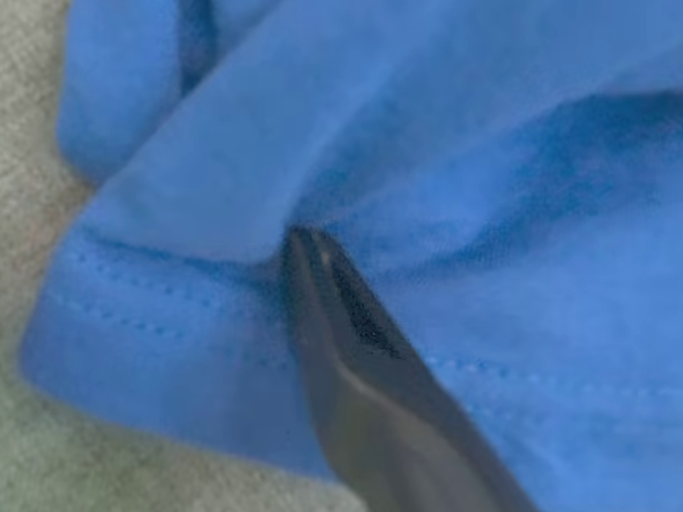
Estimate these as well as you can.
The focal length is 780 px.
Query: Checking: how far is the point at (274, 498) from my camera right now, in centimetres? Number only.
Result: 11.1
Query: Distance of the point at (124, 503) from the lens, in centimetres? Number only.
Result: 10.1
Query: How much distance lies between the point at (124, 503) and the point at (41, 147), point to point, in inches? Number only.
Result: 1.9
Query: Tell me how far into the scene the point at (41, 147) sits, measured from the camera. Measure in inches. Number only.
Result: 3.5
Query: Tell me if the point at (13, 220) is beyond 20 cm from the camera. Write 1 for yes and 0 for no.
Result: 0
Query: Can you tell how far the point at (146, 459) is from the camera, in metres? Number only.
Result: 0.102
